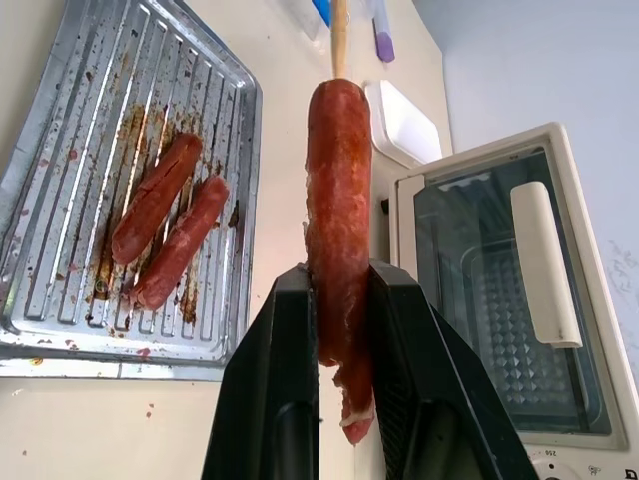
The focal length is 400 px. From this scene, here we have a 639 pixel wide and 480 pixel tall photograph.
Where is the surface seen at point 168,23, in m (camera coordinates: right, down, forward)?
(-0.093, -0.139, 0.250)

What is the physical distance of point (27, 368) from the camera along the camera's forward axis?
0.511ft

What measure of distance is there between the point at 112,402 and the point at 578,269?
1.105 feet

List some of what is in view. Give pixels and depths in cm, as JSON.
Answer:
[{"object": "skewer", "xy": [338, 36], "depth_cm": 12.1}, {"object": "sausage", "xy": [336, 179], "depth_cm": 9.2}]

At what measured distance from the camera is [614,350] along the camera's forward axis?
28.2cm

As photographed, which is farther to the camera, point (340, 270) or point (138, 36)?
point (138, 36)

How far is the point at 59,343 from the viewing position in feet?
0.549

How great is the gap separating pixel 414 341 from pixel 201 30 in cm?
27.2

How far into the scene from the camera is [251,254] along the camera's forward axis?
26.4 centimetres

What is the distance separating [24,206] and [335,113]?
0.149m

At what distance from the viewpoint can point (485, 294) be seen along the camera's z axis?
359mm

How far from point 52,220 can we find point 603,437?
0.359m

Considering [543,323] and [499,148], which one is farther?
[499,148]

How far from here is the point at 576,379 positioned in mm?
294

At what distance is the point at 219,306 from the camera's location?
9.47 inches

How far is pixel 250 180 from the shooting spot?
27.7 cm

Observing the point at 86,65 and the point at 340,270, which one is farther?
the point at 86,65

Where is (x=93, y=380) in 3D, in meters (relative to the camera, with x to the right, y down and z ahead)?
(-0.101, 0.064, 0.179)
